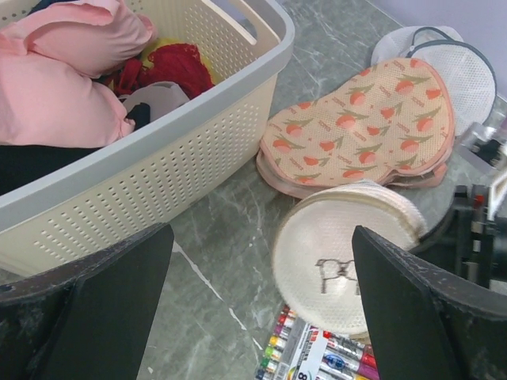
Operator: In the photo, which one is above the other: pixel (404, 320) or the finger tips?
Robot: In the photo, the finger tips are above pixel (404, 320).
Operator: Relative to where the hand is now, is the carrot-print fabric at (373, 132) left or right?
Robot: For the carrot-print fabric at (373, 132), it's right.
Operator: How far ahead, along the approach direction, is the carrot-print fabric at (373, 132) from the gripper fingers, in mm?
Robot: 315 mm more.
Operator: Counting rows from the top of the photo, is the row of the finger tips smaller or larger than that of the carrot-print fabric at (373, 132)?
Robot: The row number is larger for the finger tips.
